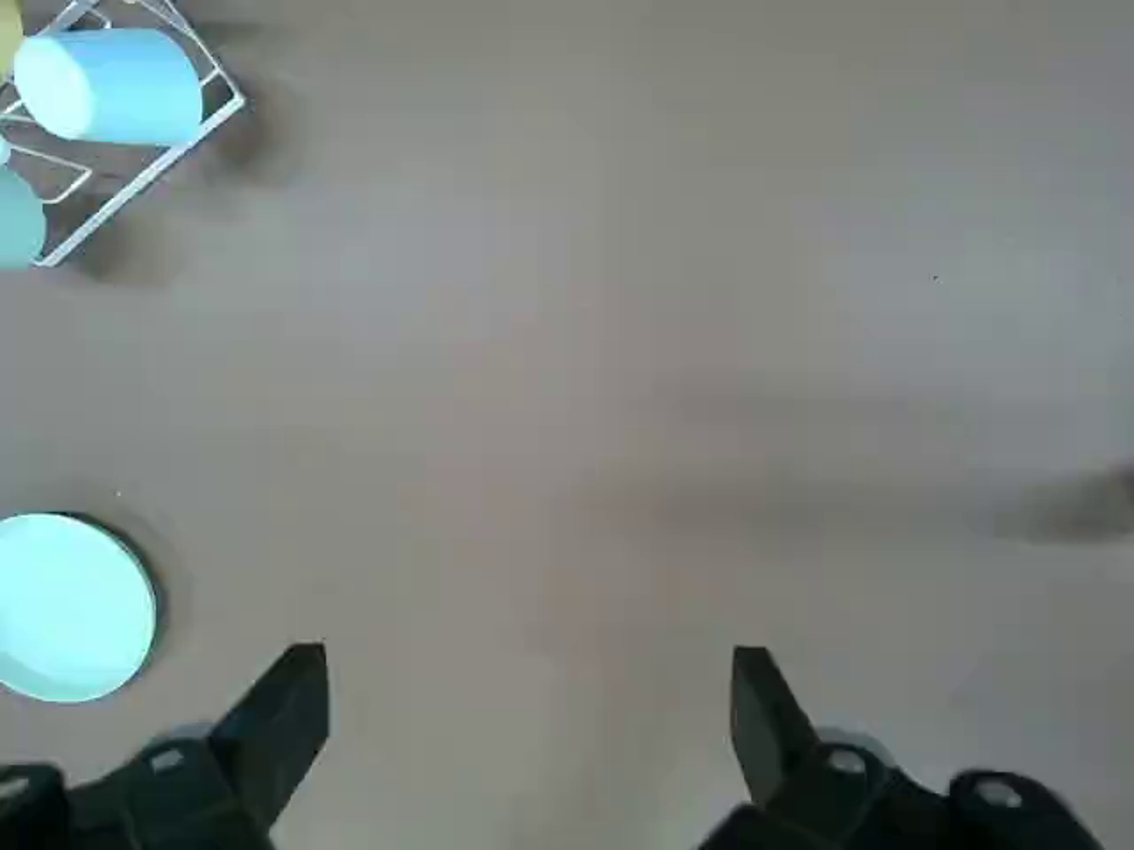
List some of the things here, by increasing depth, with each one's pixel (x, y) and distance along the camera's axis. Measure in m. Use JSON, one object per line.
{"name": "blue cup", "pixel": [114, 85], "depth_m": 0.471}
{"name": "light blue plate", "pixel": [78, 610], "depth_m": 0.652}

